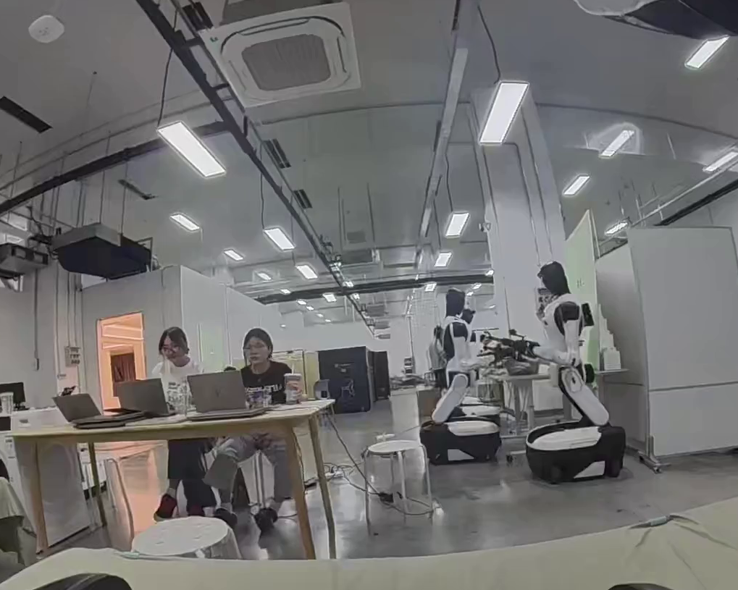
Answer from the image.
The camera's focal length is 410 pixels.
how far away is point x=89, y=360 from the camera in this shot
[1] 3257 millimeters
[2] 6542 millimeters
2
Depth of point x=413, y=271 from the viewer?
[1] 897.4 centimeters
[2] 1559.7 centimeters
1
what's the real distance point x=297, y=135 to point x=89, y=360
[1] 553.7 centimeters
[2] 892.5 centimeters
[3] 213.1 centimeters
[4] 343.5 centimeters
1
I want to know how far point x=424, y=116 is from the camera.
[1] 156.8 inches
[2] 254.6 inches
2
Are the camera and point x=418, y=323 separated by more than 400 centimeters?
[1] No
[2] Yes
2
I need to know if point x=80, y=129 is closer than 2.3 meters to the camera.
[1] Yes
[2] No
2
